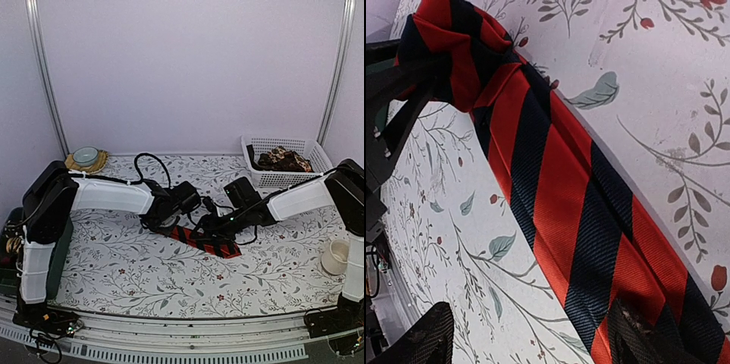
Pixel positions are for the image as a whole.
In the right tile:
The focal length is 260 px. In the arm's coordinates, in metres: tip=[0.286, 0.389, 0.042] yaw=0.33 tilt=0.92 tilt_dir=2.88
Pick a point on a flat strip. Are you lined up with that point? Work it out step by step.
Flat strip: at (572, 190)
Spot straight below the gripper: (568, 294)
Gap right in the picture ≈ 0.002 m
Gap up in the picture ≈ 0.047 m
Picture right, in the arm's axes = (cos(yaw), sin(yaw)) = (cos(0.33), sin(0.33)) = (0.946, 0.324)
Picture up, in the arm's axes = (-sin(yaw), cos(yaw)) = (-0.324, 0.946)
Move = gap right × picture right + gap up × picture up = 0.002 × (0.946, 0.324) + 0.047 × (-0.324, 0.946) = (-0.013, 0.045) m
New position = tip + move = (0.286, 0.389) + (-0.013, 0.045) = (0.273, 0.434) m
Length of the move = √((-0.013)² + 0.045²) = 0.047 m
Lined up (within 0.02 m)? 0.047 ≥ 0.02, so no
